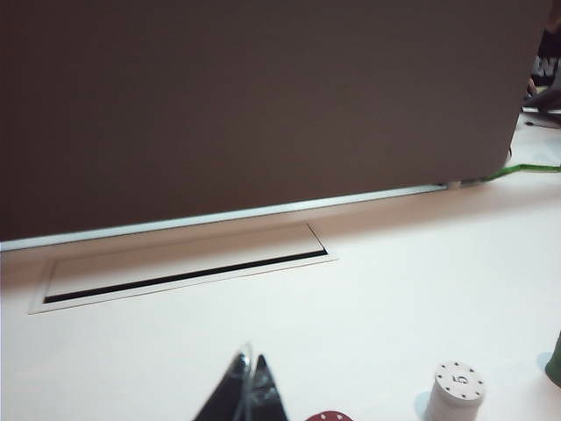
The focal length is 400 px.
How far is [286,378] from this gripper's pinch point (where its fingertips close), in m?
0.33

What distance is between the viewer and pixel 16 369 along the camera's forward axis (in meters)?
0.40

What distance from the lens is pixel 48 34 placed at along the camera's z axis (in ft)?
1.50

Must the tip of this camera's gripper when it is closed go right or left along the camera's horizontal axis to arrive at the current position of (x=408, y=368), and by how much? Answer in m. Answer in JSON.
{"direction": "right", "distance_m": 0.132}

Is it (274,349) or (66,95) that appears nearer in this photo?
(274,349)

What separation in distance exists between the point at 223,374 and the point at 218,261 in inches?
7.57

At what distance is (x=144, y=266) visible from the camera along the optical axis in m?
0.56

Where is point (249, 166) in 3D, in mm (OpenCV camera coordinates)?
(-60, -70, 615)

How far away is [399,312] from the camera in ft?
1.57

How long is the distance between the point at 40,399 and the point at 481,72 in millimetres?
736

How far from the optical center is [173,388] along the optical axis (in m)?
0.39

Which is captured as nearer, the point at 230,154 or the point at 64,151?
the point at 64,151

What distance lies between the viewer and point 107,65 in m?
0.49

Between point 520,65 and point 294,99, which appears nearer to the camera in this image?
point 294,99

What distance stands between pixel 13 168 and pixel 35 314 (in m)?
0.19

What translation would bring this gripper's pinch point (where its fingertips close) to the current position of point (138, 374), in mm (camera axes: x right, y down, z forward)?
(-140, 125, 304)

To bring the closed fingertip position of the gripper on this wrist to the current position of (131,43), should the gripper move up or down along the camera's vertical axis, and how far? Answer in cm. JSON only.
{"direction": "up", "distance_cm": 24.2}

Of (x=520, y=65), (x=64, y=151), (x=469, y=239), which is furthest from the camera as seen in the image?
(x=520, y=65)

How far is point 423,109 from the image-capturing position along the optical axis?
0.66 metres

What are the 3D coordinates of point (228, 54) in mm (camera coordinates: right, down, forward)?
(-78, -206, 525)

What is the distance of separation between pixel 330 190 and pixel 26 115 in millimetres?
447

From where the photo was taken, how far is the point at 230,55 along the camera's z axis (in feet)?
1.73

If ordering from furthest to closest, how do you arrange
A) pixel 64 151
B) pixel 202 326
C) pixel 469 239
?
pixel 469 239, pixel 64 151, pixel 202 326

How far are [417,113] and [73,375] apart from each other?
59.6cm

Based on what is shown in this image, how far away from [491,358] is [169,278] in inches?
15.47

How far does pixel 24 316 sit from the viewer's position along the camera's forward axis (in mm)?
470

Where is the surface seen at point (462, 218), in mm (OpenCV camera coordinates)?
(294, 12, 674)
